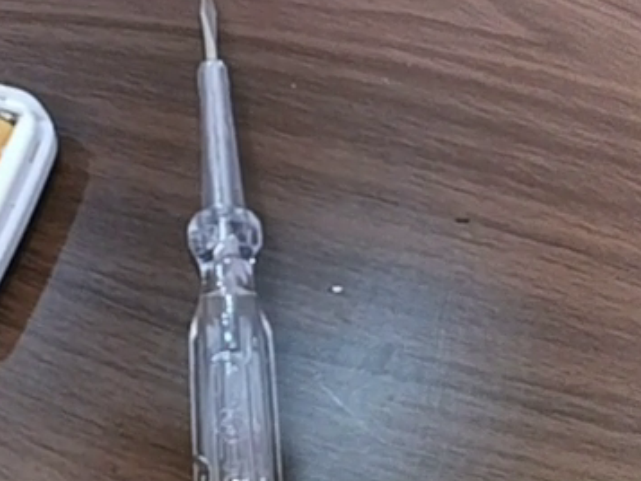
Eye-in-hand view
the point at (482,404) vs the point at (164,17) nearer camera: point at (482,404)
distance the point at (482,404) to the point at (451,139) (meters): 0.06
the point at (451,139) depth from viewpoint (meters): 0.13
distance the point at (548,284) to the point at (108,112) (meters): 0.10
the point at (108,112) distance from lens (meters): 0.13
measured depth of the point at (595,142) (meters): 0.13
